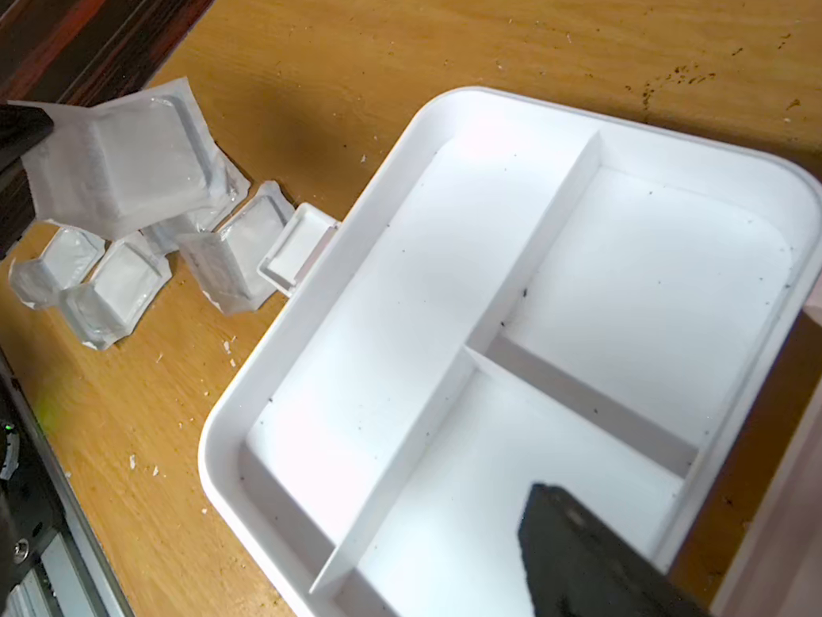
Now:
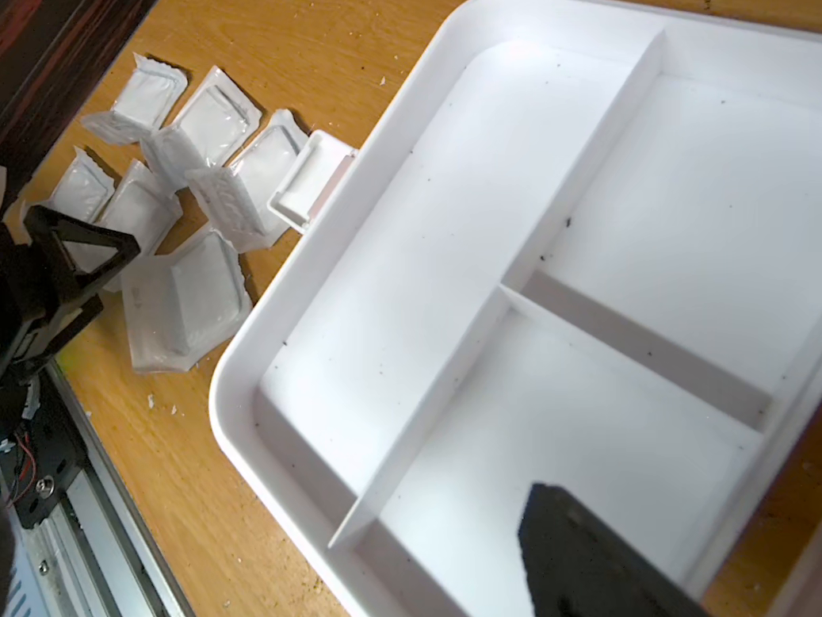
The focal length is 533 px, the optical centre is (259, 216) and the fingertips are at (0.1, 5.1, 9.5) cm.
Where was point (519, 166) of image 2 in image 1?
[482, 242]
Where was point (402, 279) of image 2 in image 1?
[378, 341]
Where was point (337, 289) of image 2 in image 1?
[318, 350]
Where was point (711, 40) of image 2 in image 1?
[637, 142]
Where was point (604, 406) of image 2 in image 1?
[557, 457]
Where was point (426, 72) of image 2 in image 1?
[401, 155]
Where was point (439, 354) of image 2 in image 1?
[411, 410]
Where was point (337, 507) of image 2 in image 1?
[316, 557]
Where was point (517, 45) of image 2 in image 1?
[479, 136]
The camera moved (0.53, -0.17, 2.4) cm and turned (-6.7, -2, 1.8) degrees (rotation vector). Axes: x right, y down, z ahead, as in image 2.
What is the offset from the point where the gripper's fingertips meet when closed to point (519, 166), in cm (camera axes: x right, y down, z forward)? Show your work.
Same point in image 1: (482, 242)
Lens distortion: small, but non-square pixels can throw off triangulation
Estimated depth: about 21.1 cm
Right of the camera = (x - centre x) * depth / focal length = (519 - 259) * 21.1 / 533 = 10.3 cm
Down from the camera = (y - centre y) * depth / focal length = (166 - 216) * 21.1 / 533 = -2.0 cm
From the fingertips = (right, down, depth) - fingertips = (10.3, -2.0, 21.1) - (0.1, 5.1, 9.5) = (10.2, -7.1, 11.6) cm
Between the fingers? no
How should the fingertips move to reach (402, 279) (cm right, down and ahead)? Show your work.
Same point in image 1: (378, 341)
Lens distortion: small
With the camera's turn undone = (378, 341) rotated by (6.7, 2, -1.8) degrees = (398, 273)
Shift in y = 273 - 279 = -6 px, too small to triangulate
Estimated depth: about 22.4 cm
Right of the camera = (x - centre x) * depth / focal length = (402 - 259) * 22.4 / 533 = 6.0 cm
Down from the camera = (y - centre y) * depth / focal length = (279 - 216) * 22.4 / 533 = 2.6 cm
From the fingertips = (right, down, depth) - fingertips = (6.0, 2.6, 22.4) - (0.1, 5.1, 9.5) = (5.9, -2.5, 12.9) cm
Between the fingers? no
